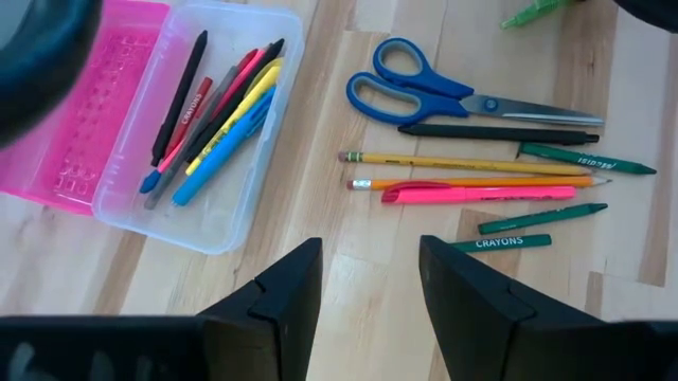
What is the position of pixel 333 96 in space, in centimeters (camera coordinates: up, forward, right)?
(8.7, 30.7, -0.8)

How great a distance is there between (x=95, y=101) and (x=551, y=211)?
43.9 cm

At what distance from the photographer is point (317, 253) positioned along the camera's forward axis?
93 millimetres

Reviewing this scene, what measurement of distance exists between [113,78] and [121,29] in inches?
2.35

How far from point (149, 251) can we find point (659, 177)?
407 millimetres

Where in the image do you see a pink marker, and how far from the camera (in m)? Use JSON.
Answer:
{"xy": [477, 193], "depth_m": 0.254}

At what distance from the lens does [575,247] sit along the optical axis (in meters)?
0.239

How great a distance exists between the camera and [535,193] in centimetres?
24.7

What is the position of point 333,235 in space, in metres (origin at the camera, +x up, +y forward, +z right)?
(-0.033, 0.277, -0.007)

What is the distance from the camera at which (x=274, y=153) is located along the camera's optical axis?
30.6 centimetres

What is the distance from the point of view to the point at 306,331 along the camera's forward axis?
0.270 feet

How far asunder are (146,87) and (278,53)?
0.123m

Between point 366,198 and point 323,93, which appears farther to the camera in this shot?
point 323,93

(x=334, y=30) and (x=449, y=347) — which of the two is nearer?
(x=449, y=347)

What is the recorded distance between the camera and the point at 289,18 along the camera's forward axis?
0.984 ft

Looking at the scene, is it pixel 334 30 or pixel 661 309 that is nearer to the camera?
pixel 661 309

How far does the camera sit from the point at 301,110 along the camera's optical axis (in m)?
0.310

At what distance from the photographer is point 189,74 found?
0.329 m
